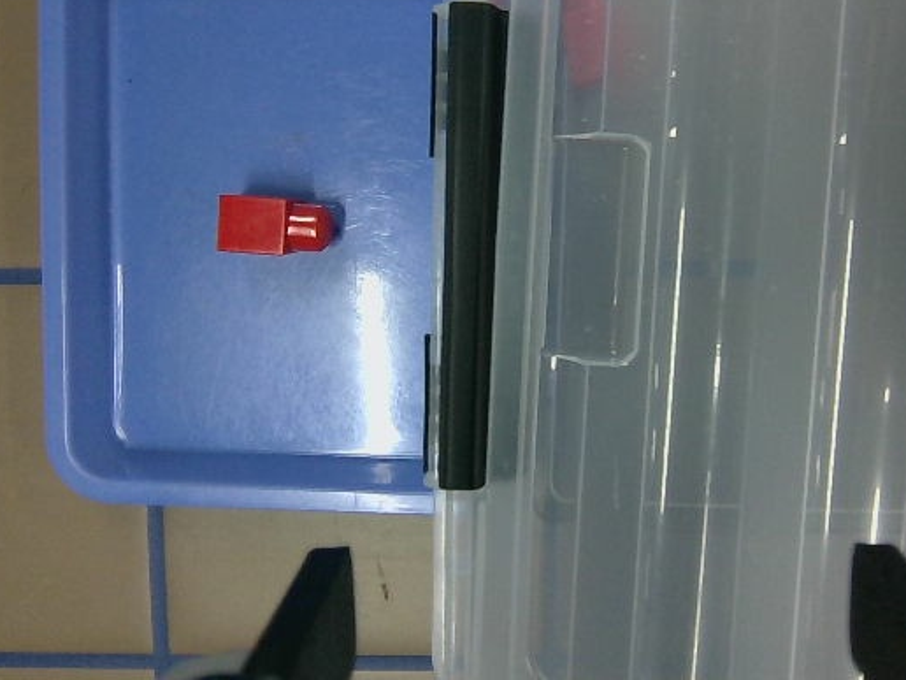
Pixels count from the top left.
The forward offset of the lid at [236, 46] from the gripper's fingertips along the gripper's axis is 32 cm.
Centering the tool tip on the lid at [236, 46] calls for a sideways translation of 19 cm to the left.
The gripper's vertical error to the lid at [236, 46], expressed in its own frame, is 15 cm up.
